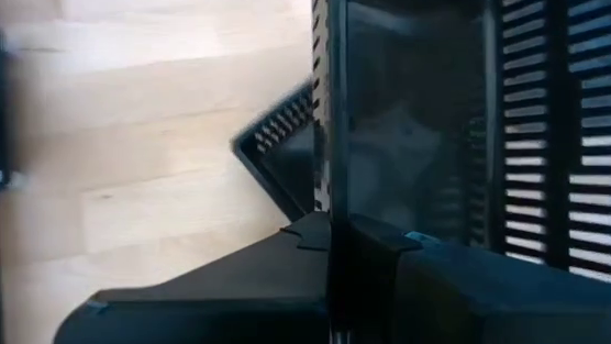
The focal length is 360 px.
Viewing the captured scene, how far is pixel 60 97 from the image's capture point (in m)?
0.265

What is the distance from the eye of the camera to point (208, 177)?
0.273 m

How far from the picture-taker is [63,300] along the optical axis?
0.247 m

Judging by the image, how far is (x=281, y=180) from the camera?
0.915ft

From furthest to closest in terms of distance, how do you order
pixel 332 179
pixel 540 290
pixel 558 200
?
1. pixel 558 200
2. pixel 332 179
3. pixel 540 290

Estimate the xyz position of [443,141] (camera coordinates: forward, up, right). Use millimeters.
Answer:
(166, 14, 64)

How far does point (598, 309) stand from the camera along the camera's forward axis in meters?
0.038

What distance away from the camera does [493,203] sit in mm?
169

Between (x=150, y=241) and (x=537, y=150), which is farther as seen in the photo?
(x=150, y=241)

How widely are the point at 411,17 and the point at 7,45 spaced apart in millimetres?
297

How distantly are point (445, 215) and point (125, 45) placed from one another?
0.871ft

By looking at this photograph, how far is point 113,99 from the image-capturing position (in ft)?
0.887

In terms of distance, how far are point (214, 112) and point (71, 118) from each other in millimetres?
108

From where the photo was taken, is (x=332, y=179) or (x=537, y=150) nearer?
(x=332, y=179)

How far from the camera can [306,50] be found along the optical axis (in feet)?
0.976

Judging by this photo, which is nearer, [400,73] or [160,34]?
[400,73]

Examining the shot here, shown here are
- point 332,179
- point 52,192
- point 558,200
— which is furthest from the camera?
point 52,192

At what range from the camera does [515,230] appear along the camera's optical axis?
0.164 metres

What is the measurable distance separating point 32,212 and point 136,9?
0.579ft

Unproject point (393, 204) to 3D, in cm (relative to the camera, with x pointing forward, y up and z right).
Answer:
(16.0, -1.5, 3.9)

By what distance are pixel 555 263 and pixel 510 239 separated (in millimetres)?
20

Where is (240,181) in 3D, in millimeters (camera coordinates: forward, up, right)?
(276, -8, -51)

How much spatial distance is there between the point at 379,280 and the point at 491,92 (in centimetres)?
14.4
